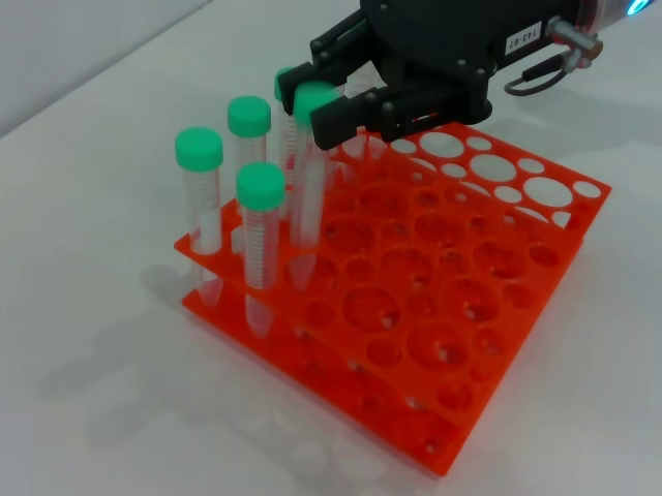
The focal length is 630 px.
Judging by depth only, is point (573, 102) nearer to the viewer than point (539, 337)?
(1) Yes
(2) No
2

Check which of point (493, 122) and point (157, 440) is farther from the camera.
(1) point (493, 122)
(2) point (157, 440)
1

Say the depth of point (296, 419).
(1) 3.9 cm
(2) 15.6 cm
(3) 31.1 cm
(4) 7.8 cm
3

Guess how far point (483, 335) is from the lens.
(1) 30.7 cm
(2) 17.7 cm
1

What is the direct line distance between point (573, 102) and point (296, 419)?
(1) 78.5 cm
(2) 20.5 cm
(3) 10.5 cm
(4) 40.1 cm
4

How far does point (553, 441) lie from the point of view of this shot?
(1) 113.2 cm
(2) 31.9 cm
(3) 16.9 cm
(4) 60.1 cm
2

